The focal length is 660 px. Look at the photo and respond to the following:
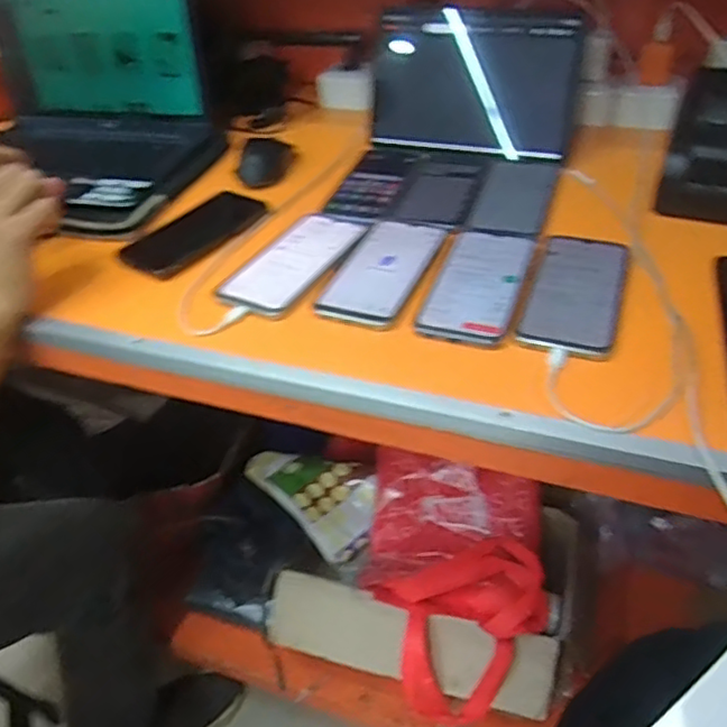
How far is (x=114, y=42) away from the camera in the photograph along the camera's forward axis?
86.2 cm

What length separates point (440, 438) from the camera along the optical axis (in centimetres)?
50.8

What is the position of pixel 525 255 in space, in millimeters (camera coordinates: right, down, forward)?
(155, -103, 628)

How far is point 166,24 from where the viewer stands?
822mm

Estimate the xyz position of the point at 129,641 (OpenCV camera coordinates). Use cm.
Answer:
(-34.3, 40.7, 96.7)

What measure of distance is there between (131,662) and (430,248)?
804 mm

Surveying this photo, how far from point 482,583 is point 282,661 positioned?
0.355m

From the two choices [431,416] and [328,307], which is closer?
[431,416]

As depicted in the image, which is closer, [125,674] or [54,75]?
[54,75]

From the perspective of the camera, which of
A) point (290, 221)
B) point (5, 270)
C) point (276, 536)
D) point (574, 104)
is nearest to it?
point (5, 270)

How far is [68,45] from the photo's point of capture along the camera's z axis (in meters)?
0.888

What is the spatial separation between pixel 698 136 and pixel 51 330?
0.678m

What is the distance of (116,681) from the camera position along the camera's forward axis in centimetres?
103.2

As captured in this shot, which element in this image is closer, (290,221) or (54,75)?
(290,221)

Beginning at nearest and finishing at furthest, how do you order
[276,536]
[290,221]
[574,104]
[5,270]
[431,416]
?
[431,416]
[5,270]
[290,221]
[574,104]
[276,536]

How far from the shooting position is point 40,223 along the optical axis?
23.23 inches

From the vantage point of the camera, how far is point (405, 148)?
835 millimetres

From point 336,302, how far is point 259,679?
71.7cm

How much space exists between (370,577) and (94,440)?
490 mm

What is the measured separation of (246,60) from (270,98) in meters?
0.064

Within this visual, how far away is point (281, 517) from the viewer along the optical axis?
106.0cm

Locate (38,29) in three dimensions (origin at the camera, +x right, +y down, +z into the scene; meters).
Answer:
(-0.438, -0.450, 0.888)

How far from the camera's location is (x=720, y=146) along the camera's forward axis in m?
0.654
